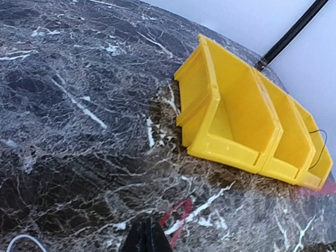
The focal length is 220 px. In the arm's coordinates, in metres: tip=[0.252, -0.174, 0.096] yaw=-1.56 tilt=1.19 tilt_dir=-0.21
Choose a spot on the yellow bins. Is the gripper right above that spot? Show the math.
Yellow bins: at (232, 121)
Spot straight below the gripper: (94, 246)
Gap right in the image ~ 0.201 m
Gap up in the image ~ 0.191 m
Image right, in the arm's axes = (cos(yaw), sin(yaw)) = (cos(-1.56), sin(-1.56)) = (0.011, -1.000)
Image up, in the arm's axes = (-sin(yaw), cos(yaw)) = (1.000, 0.011)
Move = gap right * image right + gap up * image up = 0.201 * (0.011, -1.000) + 0.191 * (1.000, 0.011) = (0.193, -0.199) m
Target = tip + move = (0.252, -0.174) + (0.193, -0.199) = (0.445, -0.373) m
Length of the move = sqrt(0.193**2 + (-0.199)**2) = 0.277 m
Lined up (within 0.02 m)? 0.277 >= 0.02, so no
